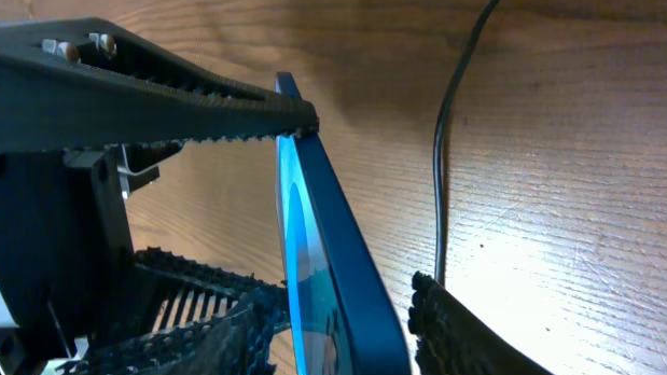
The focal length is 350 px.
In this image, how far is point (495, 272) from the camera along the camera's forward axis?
20.1 centimetres

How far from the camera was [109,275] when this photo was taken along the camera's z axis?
0.134 meters

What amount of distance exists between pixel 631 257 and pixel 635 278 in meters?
0.010

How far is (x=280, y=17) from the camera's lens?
270mm

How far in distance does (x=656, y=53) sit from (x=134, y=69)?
0.203 m

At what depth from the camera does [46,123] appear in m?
0.067

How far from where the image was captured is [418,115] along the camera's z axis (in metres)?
0.215

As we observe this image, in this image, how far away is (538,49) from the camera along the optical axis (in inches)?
6.84

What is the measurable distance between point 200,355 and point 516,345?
0.646 feet

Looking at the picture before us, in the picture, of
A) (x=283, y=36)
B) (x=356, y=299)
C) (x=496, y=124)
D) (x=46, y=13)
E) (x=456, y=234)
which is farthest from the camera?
(x=46, y=13)

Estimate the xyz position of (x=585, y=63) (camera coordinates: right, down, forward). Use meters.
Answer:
(0.118, -0.058, 0.164)

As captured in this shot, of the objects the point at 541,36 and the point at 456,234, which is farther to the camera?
the point at 456,234

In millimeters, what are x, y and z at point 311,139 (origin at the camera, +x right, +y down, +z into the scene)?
(-6, -13, 97)

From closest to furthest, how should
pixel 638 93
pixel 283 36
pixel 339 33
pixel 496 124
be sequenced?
pixel 638 93
pixel 496 124
pixel 339 33
pixel 283 36

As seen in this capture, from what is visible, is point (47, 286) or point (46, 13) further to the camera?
point (46, 13)

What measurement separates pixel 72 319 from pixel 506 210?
0.200 metres

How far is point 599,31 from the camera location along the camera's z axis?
15.9 cm

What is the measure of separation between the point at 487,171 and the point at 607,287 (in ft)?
0.258

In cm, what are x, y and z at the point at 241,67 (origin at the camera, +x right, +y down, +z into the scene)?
(-8.0, -10.5, 30.3)

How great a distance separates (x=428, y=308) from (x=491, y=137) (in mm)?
134

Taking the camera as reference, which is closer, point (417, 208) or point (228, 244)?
point (417, 208)

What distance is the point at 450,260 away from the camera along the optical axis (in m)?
0.215

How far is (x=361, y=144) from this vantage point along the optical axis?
0.242m
